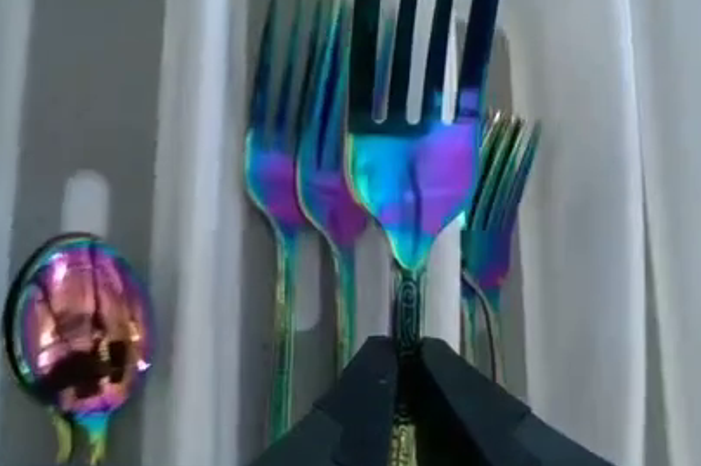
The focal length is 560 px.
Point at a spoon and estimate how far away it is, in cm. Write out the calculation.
Location: (77, 328)
Endpoints: (36, 251), (118, 408)
Span in the image = sqrt((118 - 36)**2 + (408 - 251)**2) = 177 px
Physical span ~ 4.3 cm
Distance from the camera = focal length * physical span / span in the image = 560 * 4.3 / 177 = 13.6 cm
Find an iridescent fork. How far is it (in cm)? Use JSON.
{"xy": [413, 144], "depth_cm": 10.6}
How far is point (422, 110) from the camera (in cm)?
10.6
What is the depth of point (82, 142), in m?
0.155
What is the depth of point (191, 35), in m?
0.168
